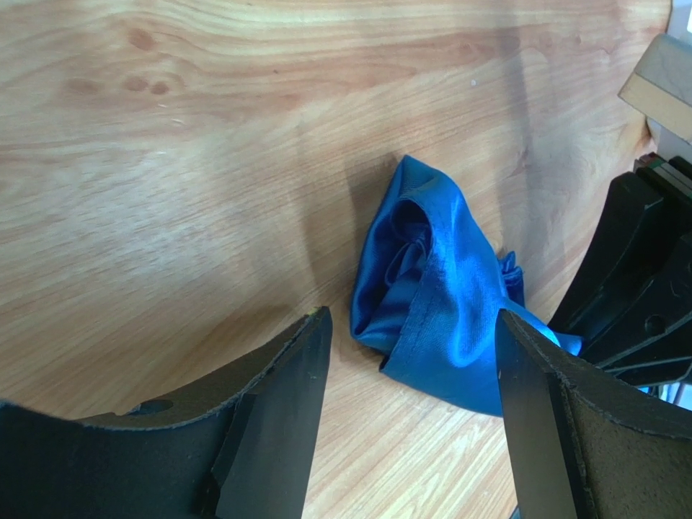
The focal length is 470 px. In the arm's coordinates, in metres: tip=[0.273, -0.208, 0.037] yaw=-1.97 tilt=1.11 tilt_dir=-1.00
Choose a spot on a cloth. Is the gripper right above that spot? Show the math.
Cloth: at (435, 285)
Where the gripper would land: (379, 318)
Gap right in the image: about 0.011 m
Gap up in the image: about 0.011 m
Image right, in the arm's axes = (cos(yaw), sin(yaw)) = (cos(-1.97), sin(-1.97)) = (-0.389, -0.921)
Image up, in the arm's axes = (-sin(yaw), cos(yaw)) = (0.921, -0.389)
Move = gap right * image right + gap up * image up = 0.011 * (-0.389, -0.921) + 0.011 * (0.921, -0.389) = (0.006, -0.014) m
Target = tip + move = (0.273, -0.208) + (0.006, -0.014) = (0.279, -0.222) m
Distance to move = sqrt(0.006^2 + (-0.014)^2) = 0.015 m
Lined up (within 0.02 m)? 0.015 < 0.02, so yes
